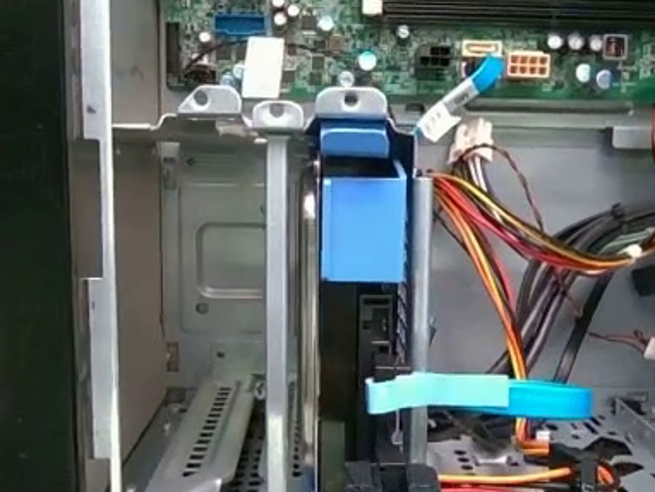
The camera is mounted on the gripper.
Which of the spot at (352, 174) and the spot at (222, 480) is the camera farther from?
The spot at (222, 480).
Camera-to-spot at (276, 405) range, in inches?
7.0 inches.
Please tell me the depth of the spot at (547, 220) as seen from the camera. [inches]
12.7 inches.
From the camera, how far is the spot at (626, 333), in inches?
13.1 inches.
